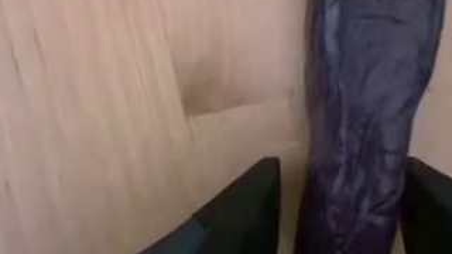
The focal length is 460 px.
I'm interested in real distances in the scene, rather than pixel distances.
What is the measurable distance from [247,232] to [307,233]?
32 millimetres

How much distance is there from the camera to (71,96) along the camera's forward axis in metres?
0.117

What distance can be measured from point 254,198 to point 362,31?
1.63 inches

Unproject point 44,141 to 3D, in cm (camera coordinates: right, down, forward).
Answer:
(-4.2, 0.3, 11.7)

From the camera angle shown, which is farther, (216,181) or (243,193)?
(216,181)

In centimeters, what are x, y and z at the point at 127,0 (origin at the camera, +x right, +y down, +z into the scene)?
(-2.4, -3.2, 11.8)

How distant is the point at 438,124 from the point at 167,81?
68 millimetres

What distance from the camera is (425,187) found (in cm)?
8.9

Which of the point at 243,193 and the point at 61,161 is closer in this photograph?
the point at 243,193

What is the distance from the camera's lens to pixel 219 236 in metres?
0.069

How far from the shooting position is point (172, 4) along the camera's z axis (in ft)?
0.384

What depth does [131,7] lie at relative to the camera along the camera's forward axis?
11.8 centimetres

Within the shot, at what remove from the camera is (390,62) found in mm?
93

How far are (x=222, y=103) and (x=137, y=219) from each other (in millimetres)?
33

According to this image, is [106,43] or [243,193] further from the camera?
[106,43]

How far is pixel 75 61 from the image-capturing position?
0.118 meters

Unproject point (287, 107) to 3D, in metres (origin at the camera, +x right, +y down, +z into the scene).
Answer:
(0.015, -0.005, 0.112)

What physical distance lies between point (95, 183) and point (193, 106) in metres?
0.029

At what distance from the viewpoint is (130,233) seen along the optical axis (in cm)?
11.3

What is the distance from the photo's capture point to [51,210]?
11.5 cm
